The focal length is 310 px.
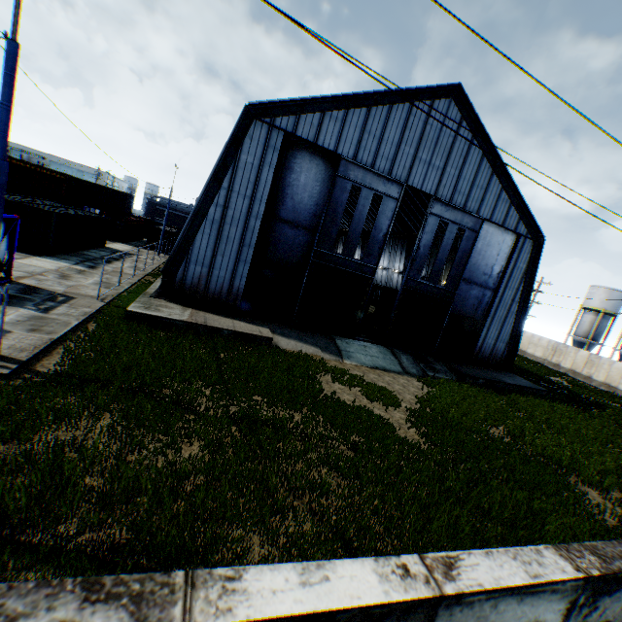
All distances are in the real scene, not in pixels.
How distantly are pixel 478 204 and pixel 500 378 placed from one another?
1265 centimetres

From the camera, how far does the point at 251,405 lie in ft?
33.1

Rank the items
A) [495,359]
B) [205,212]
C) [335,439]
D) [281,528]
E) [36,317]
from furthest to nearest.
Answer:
[495,359], [205,212], [36,317], [335,439], [281,528]

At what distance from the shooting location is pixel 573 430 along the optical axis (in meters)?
16.7

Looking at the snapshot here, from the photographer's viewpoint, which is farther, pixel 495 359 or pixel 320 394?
pixel 495 359

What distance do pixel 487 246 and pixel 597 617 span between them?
80.1ft

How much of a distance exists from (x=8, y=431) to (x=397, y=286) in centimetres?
4117

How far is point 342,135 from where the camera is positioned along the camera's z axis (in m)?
17.9

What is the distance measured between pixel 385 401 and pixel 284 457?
22.9 ft

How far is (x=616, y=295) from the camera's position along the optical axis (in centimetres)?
4225

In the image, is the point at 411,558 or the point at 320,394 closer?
the point at 411,558

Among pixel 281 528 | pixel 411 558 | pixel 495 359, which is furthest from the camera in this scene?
pixel 495 359

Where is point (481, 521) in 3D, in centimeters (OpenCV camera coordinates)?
(409, 505, 746)

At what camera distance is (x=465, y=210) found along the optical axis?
69.9 feet

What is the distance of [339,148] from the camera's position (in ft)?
59.3

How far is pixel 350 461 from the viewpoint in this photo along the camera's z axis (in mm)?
8734

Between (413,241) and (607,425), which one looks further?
(413,241)

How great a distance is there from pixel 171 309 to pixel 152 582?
15859 millimetres

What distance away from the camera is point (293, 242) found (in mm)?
19156

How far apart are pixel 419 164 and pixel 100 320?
19484mm

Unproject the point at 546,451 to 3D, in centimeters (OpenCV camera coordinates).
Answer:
(976, 582, 1288)

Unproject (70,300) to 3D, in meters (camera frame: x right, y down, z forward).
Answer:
(-10.99, -0.47, 14.21)

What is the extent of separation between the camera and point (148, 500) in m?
5.36
